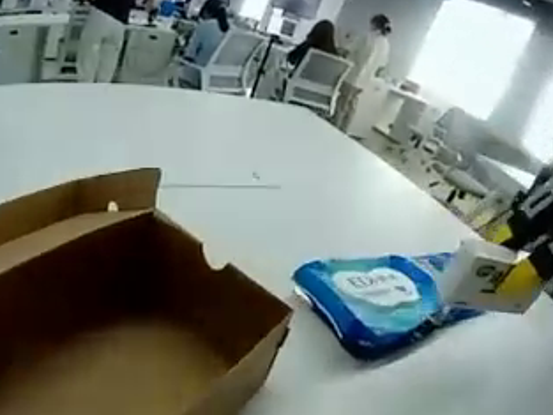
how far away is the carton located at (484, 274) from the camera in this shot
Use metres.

0.286 metres

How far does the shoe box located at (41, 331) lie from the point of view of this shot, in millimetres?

242 millimetres

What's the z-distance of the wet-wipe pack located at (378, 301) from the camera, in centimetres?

35.9 centimetres

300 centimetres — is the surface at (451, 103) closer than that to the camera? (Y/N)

N

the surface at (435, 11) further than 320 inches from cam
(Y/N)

N

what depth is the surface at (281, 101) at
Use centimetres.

309.5 centimetres

